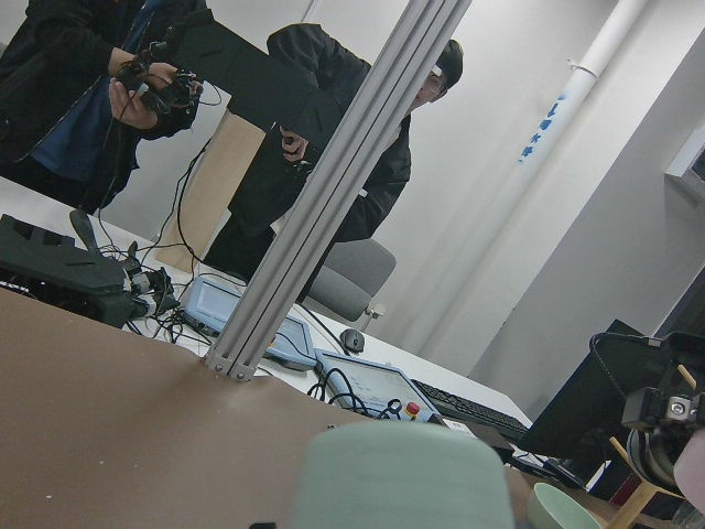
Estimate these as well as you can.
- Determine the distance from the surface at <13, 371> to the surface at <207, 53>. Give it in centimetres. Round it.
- About 84 cm.
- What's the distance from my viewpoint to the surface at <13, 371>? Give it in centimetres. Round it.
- About 50 cm.
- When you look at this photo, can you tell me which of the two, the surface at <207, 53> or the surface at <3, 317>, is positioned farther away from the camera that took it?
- The surface at <207, 53>.
